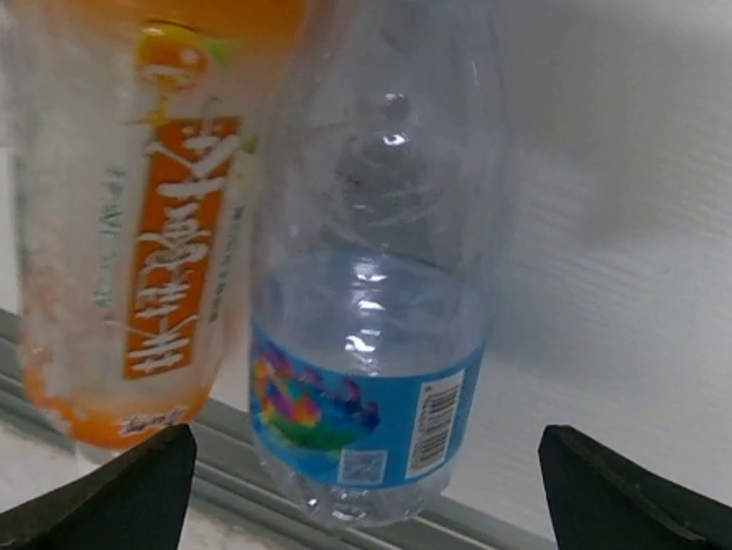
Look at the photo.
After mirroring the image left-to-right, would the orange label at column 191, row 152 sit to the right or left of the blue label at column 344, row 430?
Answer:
right
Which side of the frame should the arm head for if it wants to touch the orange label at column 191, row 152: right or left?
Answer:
left
